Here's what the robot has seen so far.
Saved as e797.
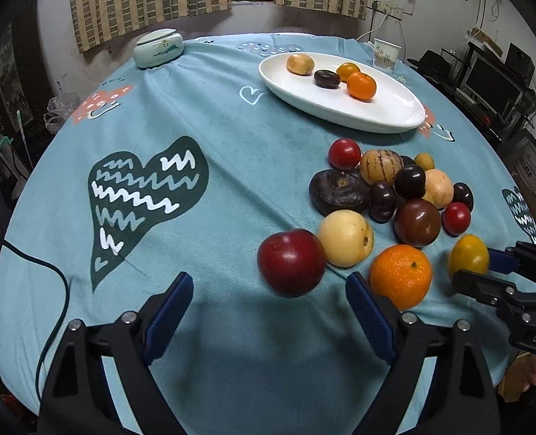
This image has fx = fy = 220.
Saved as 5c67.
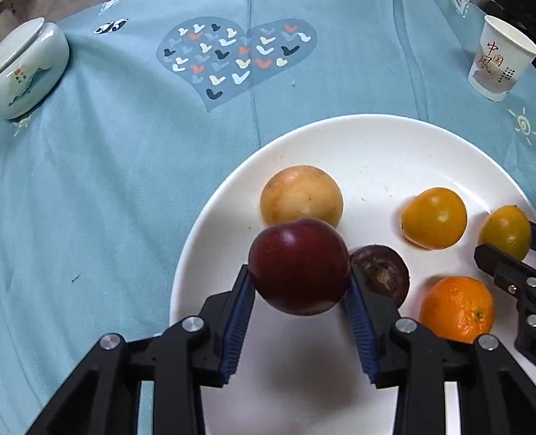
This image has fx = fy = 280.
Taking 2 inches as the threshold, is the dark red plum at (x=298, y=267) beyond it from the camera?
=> Yes.
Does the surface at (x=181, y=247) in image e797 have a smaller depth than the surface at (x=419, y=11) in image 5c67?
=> Yes.
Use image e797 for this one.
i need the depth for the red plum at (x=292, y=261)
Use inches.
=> Approximately 4.3 inches.
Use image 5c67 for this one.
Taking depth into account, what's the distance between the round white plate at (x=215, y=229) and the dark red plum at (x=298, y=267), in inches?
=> Approximately 2.6 inches.
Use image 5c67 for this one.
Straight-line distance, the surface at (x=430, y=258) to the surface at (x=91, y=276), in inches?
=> Approximately 9.1 inches.
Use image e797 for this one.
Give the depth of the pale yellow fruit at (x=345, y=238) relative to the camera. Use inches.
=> Approximately 4.7 inches.
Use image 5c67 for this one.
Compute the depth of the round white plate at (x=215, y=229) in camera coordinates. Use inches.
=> Approximately 5.9 inches.
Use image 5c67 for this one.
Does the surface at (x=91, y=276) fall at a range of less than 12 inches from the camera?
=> Yes.
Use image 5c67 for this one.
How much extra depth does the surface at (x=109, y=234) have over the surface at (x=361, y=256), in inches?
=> Approximately 1.4 inches.
